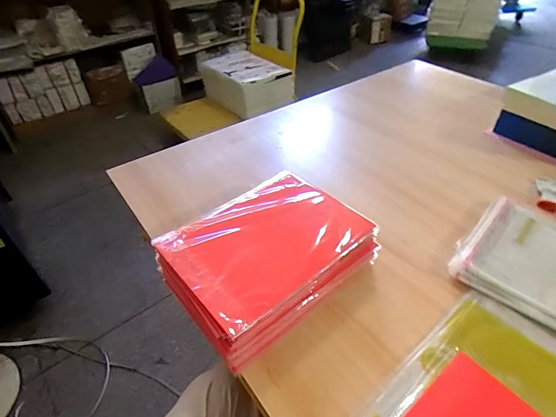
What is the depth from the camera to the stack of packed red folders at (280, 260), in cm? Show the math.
Edge pixels: (208, 341), (368, 218)
Actual span across the view ~ 33.9 cm
Span in the image = sqrt((368 - 208)**2 + (341 - 218)**2) = 202 px
Focal length ~ 350 px
Distance from the camera = focal length * actual span / span in the image = 350 * 33.9 / 202 = 58.7 cm
